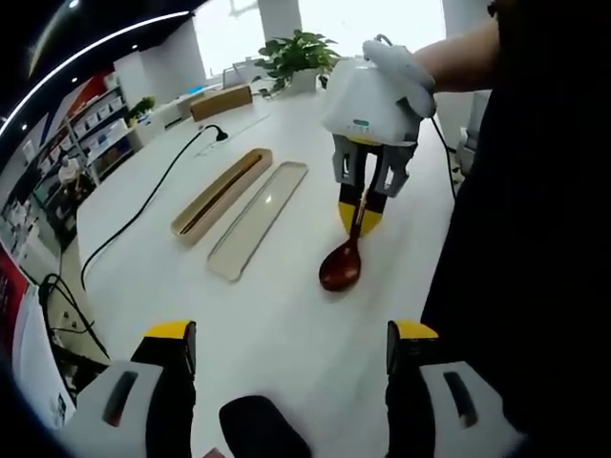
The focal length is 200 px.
What's the depth to the surface at (286,325)?

188 mm

please estimate depth for the surface at (369,322)

179 mm

How far does the surface at (283,300) lie from the point of view of this shot?

208 mm

Work out how far the surface at (303,391) is from the camera's viewpoint.

142 mm

At what distance from the camera does the surface at (178,142) appear?

610 mm

How far does the surface at (278,309) lie from the point of view of this shot?

201 mm

